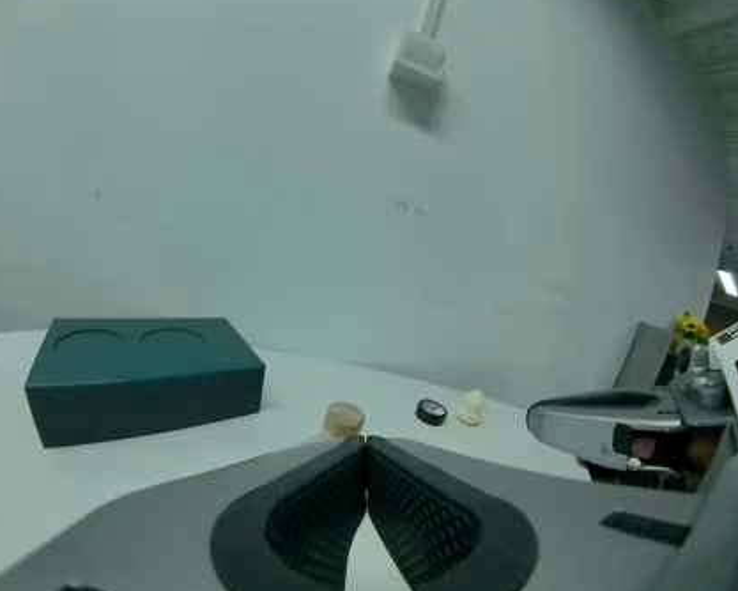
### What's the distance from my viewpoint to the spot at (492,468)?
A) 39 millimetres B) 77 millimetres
B

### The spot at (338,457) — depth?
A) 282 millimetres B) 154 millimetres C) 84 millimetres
C

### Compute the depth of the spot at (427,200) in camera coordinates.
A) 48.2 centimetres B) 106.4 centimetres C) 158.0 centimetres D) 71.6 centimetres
A

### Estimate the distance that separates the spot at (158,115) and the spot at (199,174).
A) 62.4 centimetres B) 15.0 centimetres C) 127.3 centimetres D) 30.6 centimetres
B

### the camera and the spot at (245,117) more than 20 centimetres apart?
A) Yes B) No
A

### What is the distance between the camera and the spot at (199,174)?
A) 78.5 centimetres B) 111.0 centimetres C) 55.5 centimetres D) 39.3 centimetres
D

